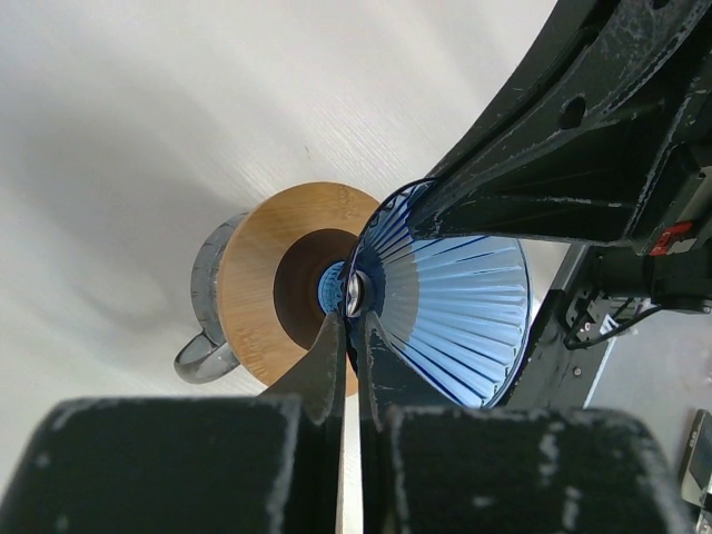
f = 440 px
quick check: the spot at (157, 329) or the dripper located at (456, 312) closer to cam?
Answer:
The dripper located at (456, 312)
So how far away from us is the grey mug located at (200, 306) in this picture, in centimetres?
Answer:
28.7 cm
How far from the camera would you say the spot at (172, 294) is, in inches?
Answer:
11.3 in
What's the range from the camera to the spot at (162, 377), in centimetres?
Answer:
28.4 cm
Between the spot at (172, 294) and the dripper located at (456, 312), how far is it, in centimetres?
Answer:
19.2 cm
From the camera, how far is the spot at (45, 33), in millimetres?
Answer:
252 mm
